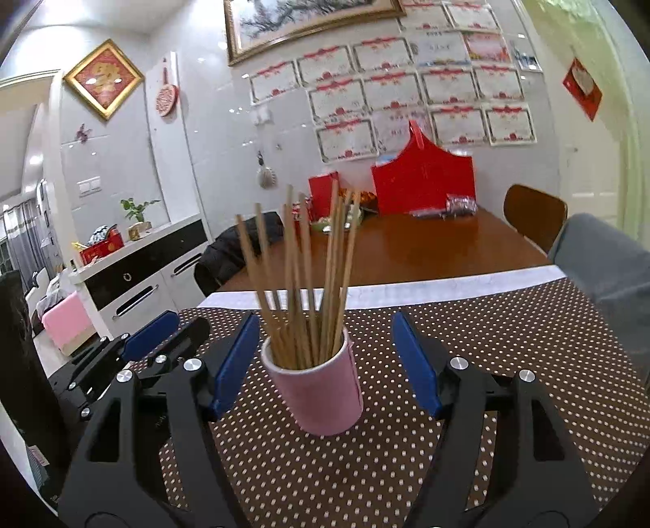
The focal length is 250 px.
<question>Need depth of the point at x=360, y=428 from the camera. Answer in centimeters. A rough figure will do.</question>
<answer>21</answer>
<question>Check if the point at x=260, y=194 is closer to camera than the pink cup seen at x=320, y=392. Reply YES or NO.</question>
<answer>NO</answer>
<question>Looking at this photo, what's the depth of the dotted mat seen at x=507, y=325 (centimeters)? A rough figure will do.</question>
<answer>28</answer>
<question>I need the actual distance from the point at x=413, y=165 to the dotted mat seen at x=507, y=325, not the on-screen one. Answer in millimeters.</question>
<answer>742</answer>
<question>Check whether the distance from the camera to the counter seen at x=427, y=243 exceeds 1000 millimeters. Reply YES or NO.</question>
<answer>NO</answer>
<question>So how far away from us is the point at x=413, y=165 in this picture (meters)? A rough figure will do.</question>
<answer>0.88</answer>
